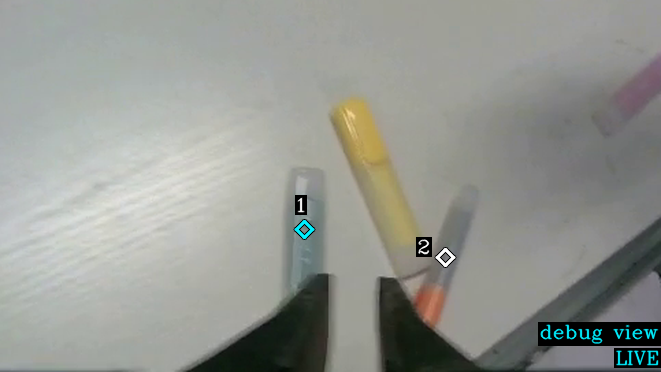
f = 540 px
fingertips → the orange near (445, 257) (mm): 197
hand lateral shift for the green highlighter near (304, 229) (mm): 35 left
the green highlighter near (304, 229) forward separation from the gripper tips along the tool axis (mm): 115
